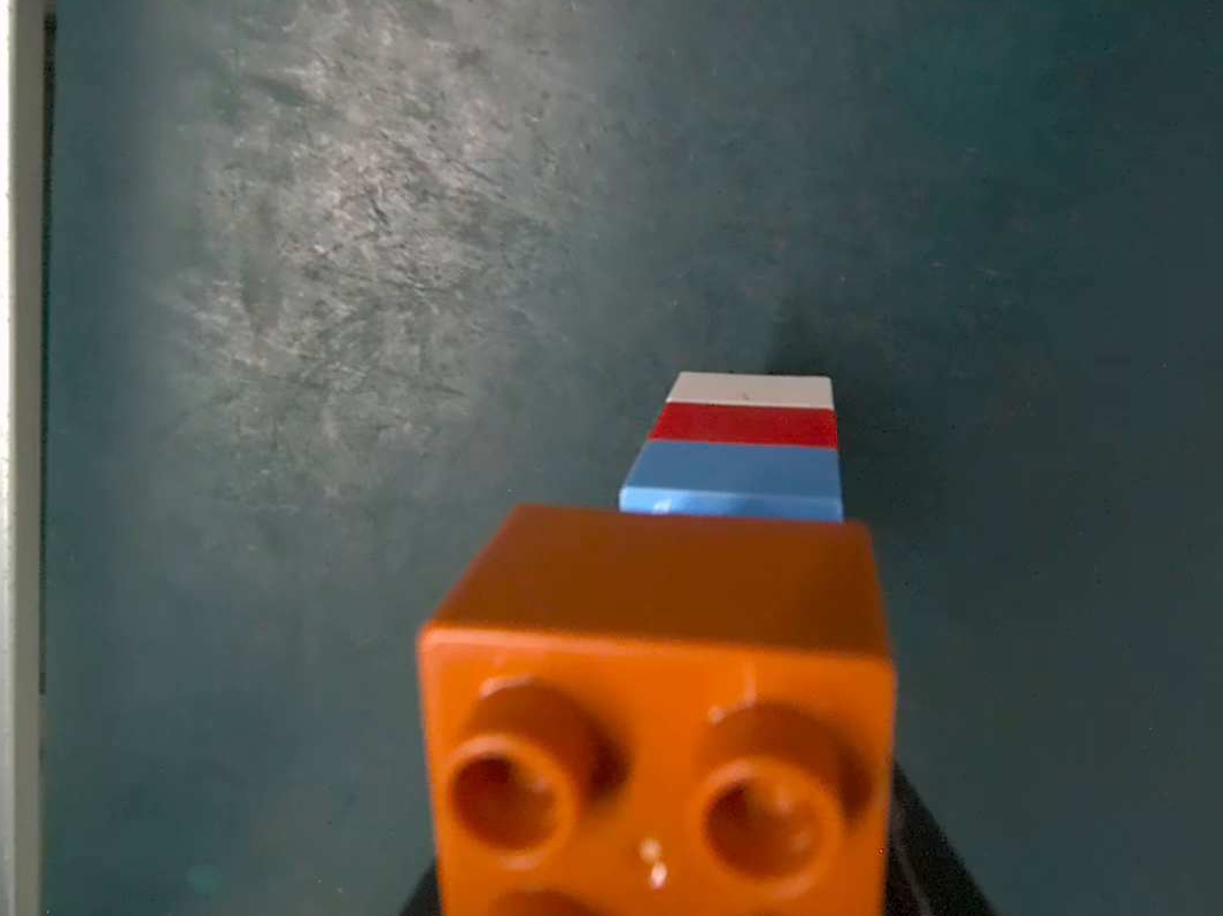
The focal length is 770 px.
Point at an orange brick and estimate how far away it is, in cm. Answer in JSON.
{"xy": [649, 664], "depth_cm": 5.7}
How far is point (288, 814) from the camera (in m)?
0.247
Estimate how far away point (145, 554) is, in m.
0.229
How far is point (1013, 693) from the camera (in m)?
0.228
